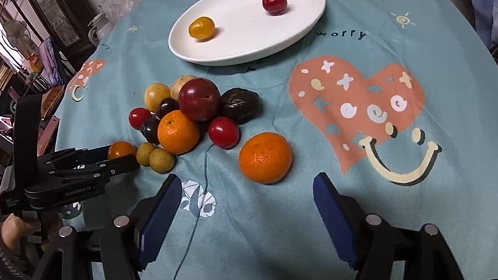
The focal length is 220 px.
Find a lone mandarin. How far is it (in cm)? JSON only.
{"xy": [266, 158], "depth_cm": 16.7}
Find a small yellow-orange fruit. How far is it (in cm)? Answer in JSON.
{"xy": [201, 28], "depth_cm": 31.7}
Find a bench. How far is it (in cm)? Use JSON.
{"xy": [411, 208], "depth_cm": 12.9}
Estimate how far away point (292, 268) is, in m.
0.137
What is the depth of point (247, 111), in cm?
21.4
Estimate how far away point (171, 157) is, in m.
0.219
